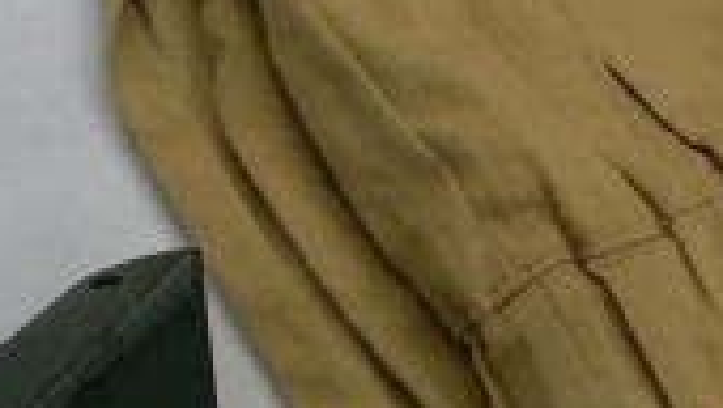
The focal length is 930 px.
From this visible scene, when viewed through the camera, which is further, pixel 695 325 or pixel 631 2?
pixel 631 2

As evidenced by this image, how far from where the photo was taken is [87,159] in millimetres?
179

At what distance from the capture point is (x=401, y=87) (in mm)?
167

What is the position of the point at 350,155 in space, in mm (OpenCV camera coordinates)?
(-1, -9, 168)

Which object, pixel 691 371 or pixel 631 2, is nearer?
pixel 691 371

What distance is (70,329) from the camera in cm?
7.9

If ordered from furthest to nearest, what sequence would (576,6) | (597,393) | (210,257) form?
(576,6) > (210,257) > (597,393)

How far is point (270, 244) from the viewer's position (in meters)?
0.18

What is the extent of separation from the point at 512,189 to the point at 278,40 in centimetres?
5.1

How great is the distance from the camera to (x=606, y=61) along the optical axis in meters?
0.20

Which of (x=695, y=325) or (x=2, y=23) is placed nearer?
(x=695, y=325)

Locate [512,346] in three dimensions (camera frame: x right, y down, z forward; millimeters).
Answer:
(26, 24, 155)

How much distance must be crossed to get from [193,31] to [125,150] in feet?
0.10

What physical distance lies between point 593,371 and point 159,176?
86 mm

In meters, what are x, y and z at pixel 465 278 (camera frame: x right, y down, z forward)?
(0.018, 0.013, 0.158)

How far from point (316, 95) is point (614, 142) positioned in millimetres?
59

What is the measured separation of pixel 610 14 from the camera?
211mm

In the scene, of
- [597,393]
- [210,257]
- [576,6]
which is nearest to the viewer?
[597,393]

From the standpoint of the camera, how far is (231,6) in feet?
0.62

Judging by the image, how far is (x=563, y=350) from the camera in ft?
0.50

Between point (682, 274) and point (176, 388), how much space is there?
106mm

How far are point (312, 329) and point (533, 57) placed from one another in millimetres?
73

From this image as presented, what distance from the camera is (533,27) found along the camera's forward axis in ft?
0.64
